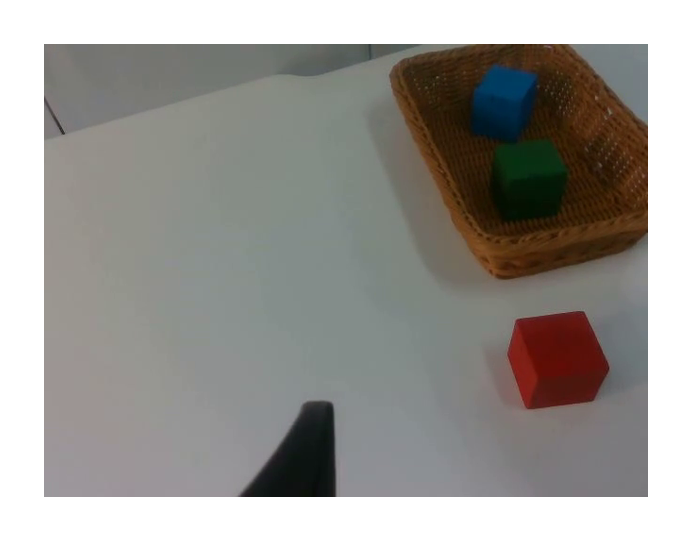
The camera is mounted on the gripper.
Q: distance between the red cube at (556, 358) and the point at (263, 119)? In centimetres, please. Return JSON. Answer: {"value_cm": 44.3}
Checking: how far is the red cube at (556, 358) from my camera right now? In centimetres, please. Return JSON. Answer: {"value_cm": 39.6}
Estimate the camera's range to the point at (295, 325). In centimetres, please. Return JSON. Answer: {"value_cm": 48.7}
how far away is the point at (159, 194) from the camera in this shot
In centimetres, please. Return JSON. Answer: {"value_cm": 60.7}
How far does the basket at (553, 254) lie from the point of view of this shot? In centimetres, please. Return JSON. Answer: {"value_cm": 47.8}
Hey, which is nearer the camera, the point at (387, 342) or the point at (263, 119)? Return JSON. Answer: {"value": "point at (387, 342)"}
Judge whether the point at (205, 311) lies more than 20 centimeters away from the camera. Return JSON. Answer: {"value": true}
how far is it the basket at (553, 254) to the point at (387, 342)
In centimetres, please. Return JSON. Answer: {"value_cm": 15.4}
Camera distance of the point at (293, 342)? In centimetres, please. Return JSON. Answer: {"value_cm": 47.6}
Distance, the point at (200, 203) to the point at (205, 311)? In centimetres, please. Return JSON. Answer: {"value_cm": 14.2}
